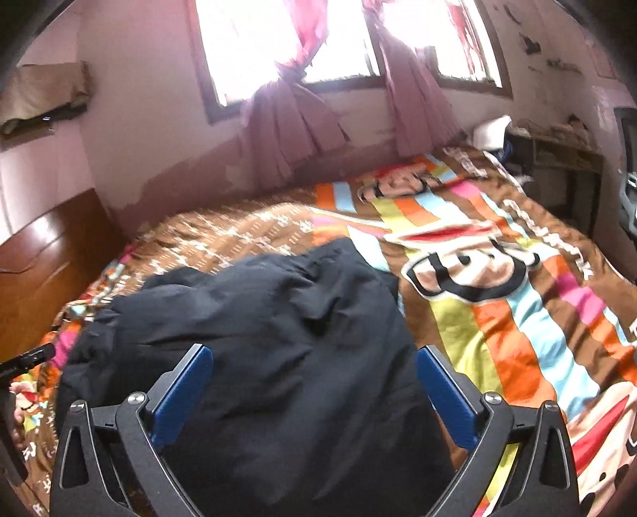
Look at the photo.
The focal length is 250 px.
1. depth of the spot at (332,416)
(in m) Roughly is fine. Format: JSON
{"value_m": 0.15}
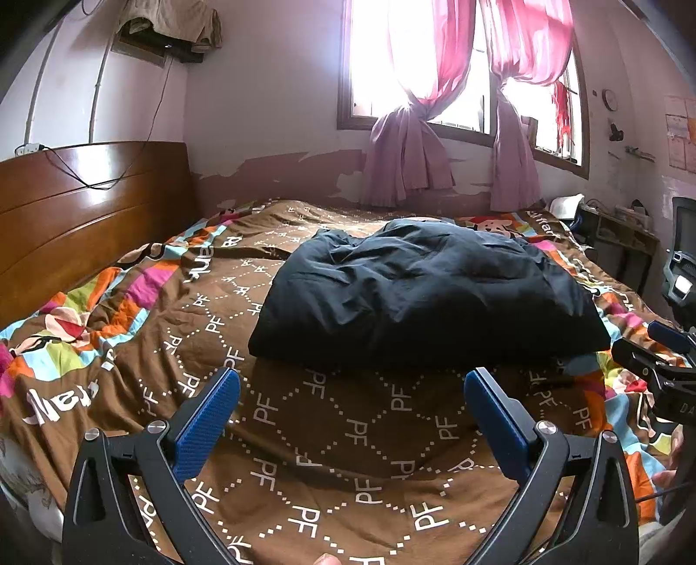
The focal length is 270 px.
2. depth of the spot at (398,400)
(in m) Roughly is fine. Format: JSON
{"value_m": 0.30}
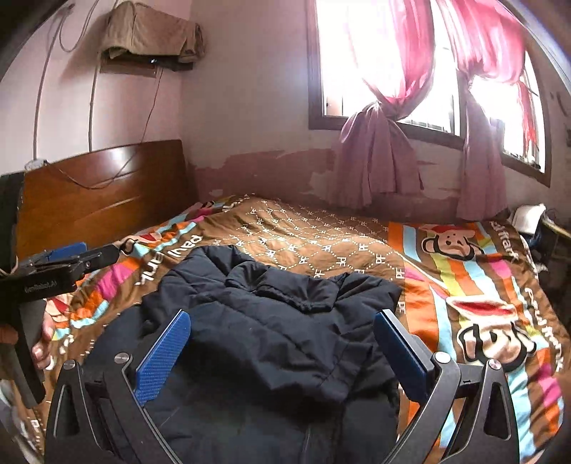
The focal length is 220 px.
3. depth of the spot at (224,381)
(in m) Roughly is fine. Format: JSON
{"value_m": 0.27}
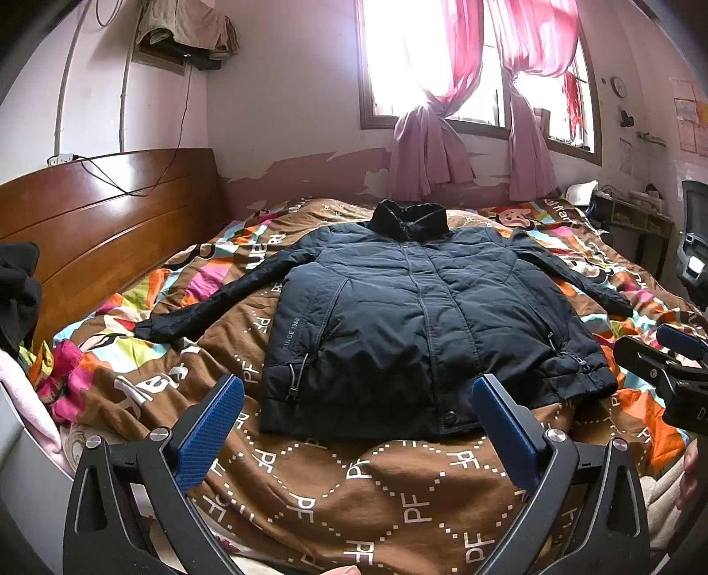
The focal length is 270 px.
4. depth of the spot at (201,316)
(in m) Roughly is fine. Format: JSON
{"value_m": 0.47}
